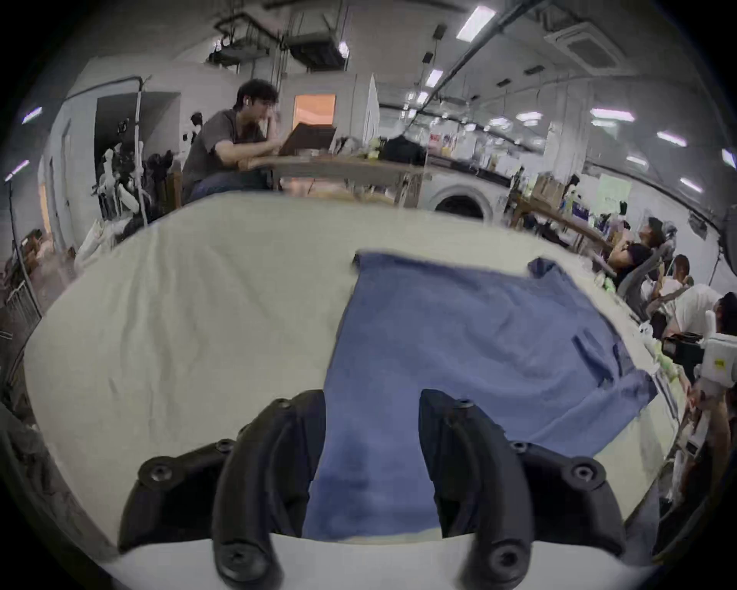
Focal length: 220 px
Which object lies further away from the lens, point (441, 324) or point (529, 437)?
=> point (441, 324)
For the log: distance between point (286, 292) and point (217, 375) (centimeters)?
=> 16
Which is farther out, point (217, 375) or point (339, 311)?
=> point (339, 311)
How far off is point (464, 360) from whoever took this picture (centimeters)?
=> 25
